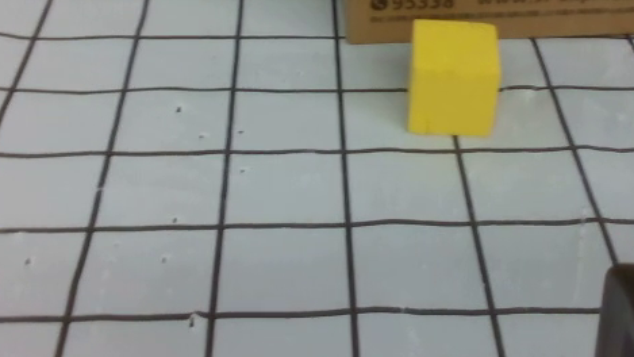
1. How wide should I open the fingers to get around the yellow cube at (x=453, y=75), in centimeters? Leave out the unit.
3.7
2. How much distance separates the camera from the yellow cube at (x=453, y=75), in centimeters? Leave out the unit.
33.6
